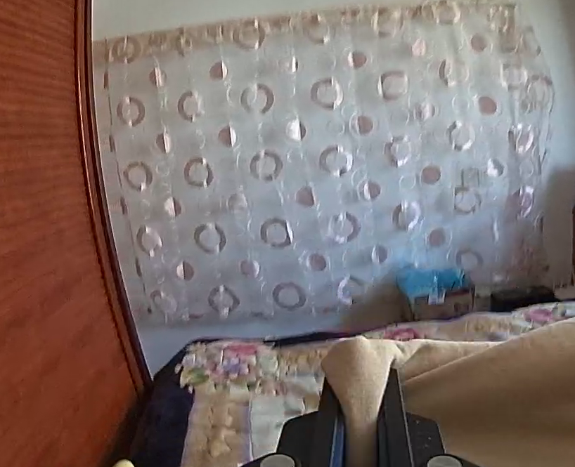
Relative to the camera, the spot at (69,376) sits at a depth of 78.9cm.
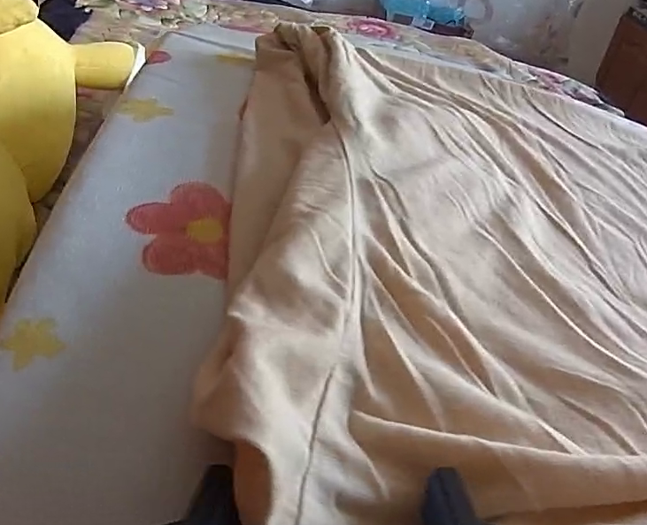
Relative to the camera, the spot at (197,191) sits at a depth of 19.8cm.
